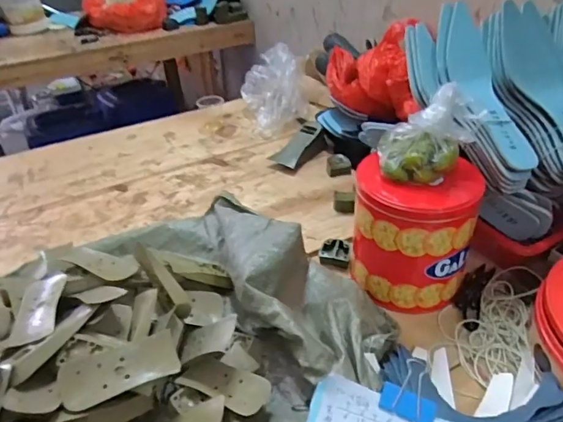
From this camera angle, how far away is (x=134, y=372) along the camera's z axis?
45.5cm

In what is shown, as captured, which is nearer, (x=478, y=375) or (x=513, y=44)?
(x=478, y=375)

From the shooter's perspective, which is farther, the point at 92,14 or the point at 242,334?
the point at 92,14

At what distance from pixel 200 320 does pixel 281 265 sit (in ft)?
0.427

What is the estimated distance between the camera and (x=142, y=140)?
1.067m

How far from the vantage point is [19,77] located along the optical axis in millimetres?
1685

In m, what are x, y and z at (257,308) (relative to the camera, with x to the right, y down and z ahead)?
(-0.026, 0.108, 0.520)

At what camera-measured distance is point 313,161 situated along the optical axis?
3.070 feet

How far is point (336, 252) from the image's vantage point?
2.259ft

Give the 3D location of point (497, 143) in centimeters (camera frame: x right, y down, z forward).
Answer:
(25.9, -8.1, 56.5)

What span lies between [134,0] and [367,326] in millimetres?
1645

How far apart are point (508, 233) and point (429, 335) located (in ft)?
0.601

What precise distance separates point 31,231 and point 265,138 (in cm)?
50.9

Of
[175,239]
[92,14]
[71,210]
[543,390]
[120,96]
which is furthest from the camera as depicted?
[120,96]

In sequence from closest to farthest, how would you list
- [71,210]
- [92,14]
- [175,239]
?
[175,239], [71,210], [92,14]

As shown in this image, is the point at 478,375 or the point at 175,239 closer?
the point at 478,375

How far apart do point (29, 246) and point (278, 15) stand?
1166 mm

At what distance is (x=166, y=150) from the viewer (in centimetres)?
101.2

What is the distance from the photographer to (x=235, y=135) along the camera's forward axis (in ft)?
3.466

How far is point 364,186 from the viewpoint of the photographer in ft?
1.896

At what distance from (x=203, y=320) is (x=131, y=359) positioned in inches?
5.48

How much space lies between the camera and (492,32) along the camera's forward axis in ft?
2.078

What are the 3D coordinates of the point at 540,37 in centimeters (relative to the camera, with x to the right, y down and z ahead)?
(34.5, -23.3, 62.9)
